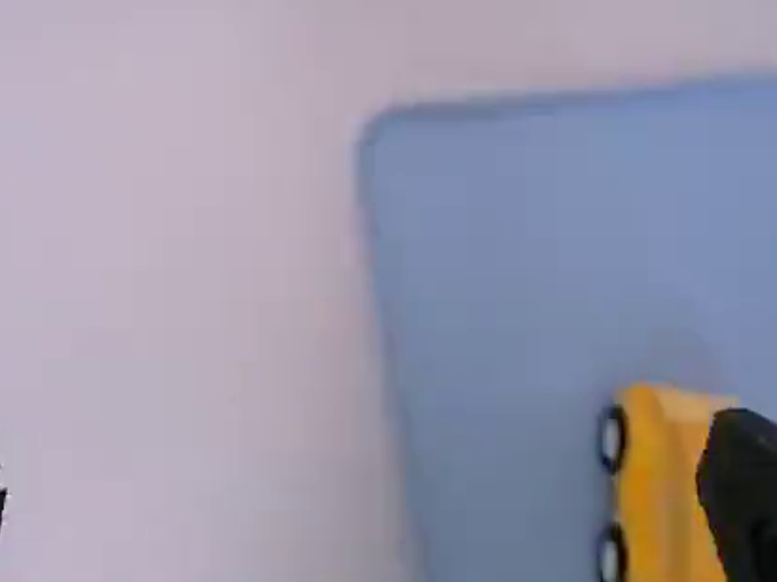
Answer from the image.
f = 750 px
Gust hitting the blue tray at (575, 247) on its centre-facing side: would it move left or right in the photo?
right

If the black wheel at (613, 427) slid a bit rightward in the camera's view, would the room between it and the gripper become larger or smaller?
larger

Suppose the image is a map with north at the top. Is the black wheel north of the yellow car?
yes

